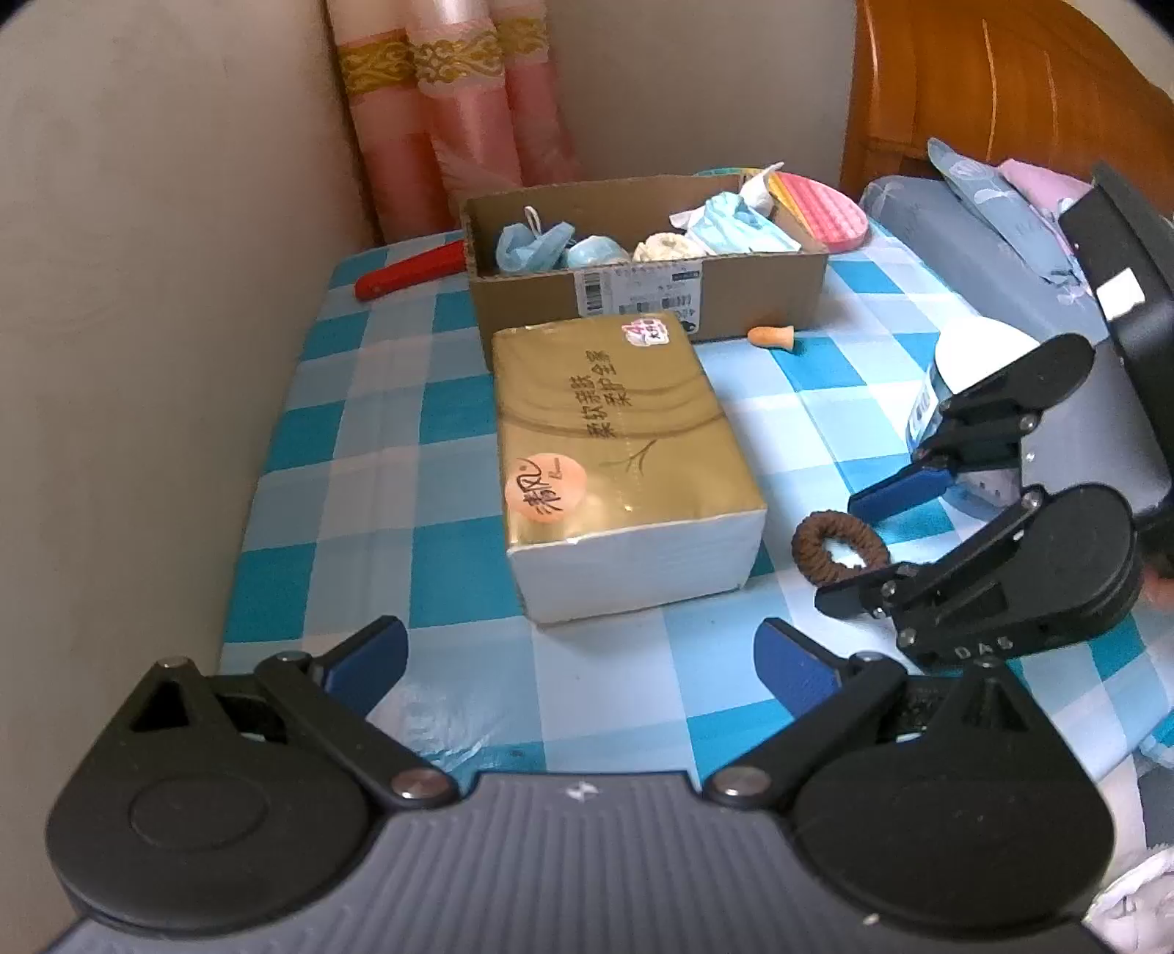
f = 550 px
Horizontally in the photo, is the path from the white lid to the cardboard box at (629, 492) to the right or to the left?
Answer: Left
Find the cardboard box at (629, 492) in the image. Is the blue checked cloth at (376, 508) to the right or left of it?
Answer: Left
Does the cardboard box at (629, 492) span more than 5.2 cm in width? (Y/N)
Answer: Y
